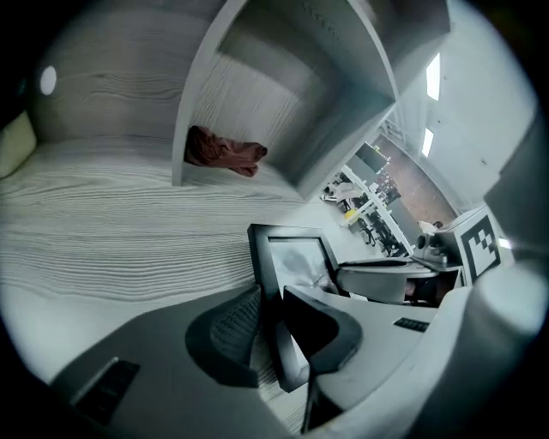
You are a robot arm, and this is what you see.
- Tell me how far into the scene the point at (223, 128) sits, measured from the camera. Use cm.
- ~21.2 centimetres
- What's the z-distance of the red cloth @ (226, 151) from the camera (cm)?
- ~19.6 centimetres
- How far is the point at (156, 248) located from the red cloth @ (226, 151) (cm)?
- ~17.8 centimetres
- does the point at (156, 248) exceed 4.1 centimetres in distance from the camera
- Yes
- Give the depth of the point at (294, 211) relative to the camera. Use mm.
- ~246 millimetres
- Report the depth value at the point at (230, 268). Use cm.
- ~12.0 centimetres
